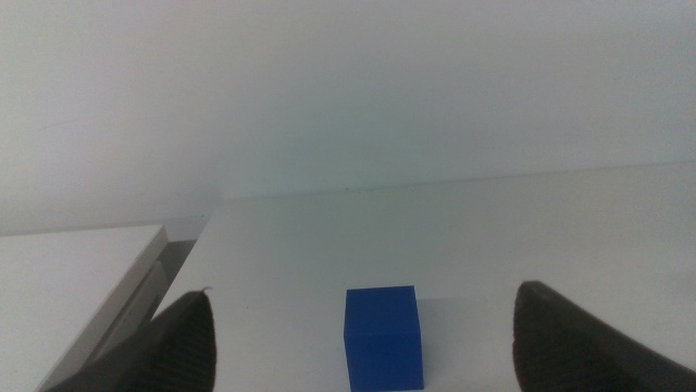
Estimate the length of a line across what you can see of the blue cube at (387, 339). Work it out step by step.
Real size ≈ 4.8 cm
Opposite edges: (344, 342), (420, 337)
Size in the image = √((420 - 344)² + (342 - 337)²) = 76 px
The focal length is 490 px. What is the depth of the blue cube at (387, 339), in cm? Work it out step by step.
Distance from the camera = focal length · real size / size in the image = 490 · 4.8 / 76 = 30.9 cm
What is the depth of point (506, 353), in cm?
35.7
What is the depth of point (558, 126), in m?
0.592
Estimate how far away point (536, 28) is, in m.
0.542
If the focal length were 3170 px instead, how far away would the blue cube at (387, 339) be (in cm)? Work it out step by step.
Distance from the camera = focal length · real size / size in the image = 3170 · 4.8 / 76 = 200.2 cm
